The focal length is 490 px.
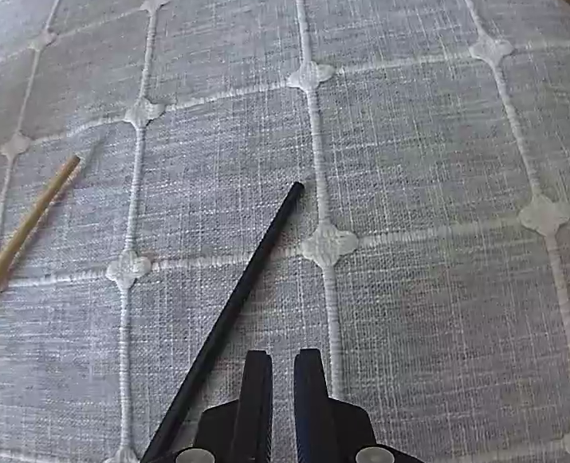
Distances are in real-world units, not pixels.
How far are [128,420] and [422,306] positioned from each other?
0.100 m

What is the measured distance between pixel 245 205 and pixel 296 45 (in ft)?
0.235

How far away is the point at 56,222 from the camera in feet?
0.608

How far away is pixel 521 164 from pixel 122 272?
0.142m

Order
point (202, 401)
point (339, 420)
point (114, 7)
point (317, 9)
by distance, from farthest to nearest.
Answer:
point (114, 7) → point (317, 9) → point (202, 401) → point (339, 420)

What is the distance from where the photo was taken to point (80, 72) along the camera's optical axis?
216 millimetres

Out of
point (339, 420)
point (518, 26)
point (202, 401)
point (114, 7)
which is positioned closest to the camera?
point (339, 420)

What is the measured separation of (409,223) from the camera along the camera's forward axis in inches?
5.93

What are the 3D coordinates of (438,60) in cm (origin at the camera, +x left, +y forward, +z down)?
(-5.8, 17.0, -6.4)

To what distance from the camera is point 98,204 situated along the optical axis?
0.183 m

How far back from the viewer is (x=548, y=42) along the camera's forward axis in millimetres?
162

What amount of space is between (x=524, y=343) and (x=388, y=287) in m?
0.045

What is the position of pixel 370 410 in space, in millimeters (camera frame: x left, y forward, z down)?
(-24, 132, 51)

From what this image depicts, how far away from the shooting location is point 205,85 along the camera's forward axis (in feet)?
0.631

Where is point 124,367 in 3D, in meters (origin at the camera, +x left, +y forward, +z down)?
(0.054, 0.155, 0.046)

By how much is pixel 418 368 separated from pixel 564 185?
0.076m

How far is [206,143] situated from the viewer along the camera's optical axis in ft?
0.596

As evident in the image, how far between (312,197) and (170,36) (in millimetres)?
110

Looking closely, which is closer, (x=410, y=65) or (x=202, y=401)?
(x=202, y=401)

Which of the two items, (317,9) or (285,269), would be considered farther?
(317,9)

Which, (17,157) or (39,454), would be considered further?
(17,157)

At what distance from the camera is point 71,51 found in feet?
0.737

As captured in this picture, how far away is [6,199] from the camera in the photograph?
0.197 m
